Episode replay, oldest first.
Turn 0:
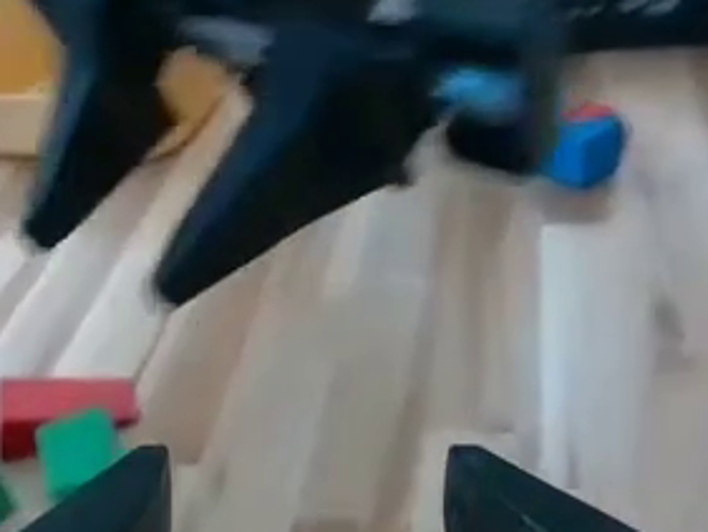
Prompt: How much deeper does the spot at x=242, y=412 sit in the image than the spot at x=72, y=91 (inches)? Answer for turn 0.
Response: 4.3 inches

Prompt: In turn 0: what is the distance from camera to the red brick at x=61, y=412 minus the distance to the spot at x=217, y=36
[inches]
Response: 3.5 inches

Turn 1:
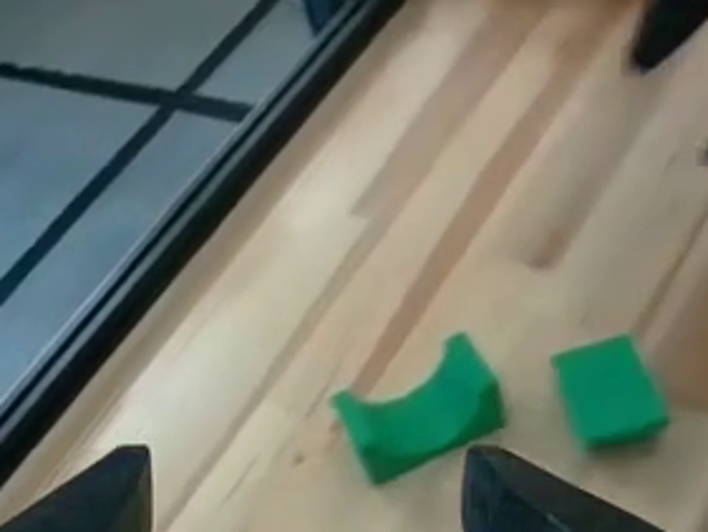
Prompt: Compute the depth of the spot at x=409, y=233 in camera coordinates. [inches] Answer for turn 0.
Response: 17.4 inches

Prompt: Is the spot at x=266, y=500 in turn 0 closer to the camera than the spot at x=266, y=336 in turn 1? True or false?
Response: true

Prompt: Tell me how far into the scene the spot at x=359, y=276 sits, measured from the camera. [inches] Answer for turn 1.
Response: 16.0 inches

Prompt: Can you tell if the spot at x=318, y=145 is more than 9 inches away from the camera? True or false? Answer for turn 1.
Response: true

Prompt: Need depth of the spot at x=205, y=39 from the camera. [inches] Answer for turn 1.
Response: 93.0 inches

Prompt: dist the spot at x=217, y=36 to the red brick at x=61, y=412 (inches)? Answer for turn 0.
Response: 6.9 inches

